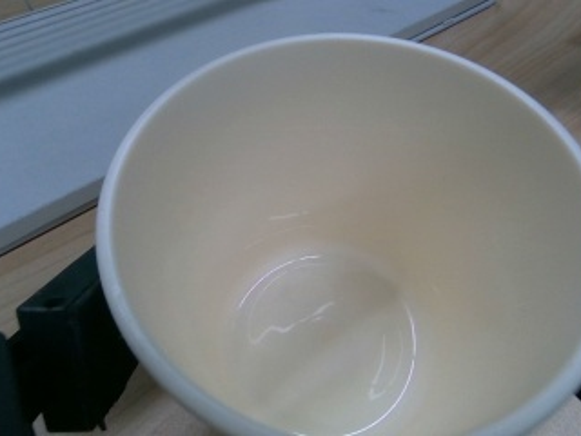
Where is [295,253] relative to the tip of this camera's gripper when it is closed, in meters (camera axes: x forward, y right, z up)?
(0.015, -0.009, -0.005)

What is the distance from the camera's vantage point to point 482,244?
0.090 m

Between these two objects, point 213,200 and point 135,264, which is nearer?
point 135,264

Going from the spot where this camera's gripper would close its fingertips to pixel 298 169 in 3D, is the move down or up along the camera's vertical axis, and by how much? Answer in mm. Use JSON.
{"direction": "up", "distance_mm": 19}

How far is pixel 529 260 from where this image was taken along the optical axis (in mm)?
78

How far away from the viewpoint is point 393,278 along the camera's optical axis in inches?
4.81

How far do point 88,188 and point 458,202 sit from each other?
14.2 cm

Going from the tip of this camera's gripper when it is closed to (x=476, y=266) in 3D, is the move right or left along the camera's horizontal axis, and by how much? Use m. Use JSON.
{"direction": "right", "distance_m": 0.033}

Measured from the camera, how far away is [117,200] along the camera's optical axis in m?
0.068

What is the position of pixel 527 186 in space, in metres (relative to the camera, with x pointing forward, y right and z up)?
(0.080, 0.048, 0.006)

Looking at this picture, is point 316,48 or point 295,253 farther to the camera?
point 295,253

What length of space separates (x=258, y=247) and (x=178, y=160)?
4.3cm

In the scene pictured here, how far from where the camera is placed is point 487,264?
89 mm

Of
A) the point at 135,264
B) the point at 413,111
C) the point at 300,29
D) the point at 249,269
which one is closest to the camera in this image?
the point at 135,264

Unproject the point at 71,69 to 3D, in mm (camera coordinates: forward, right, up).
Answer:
(203, -114, 77)

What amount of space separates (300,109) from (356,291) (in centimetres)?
5.9

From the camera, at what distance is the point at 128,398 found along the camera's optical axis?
131 mm

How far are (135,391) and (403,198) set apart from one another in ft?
0.353

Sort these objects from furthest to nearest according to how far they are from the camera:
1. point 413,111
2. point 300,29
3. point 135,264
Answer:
point 300,29 → point 413,111 → point 135,264

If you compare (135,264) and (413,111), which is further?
(413,111)

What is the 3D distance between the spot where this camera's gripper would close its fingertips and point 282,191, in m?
0.019

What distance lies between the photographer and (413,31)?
0.769 ft

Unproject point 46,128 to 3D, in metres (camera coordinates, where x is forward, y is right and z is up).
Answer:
(0.179, -0.112, 0.041)

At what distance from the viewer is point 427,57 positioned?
0.086 meters

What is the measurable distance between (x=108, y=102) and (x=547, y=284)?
192 mm

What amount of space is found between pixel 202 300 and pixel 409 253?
5.9 centimetres

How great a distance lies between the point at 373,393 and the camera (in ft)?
0.333
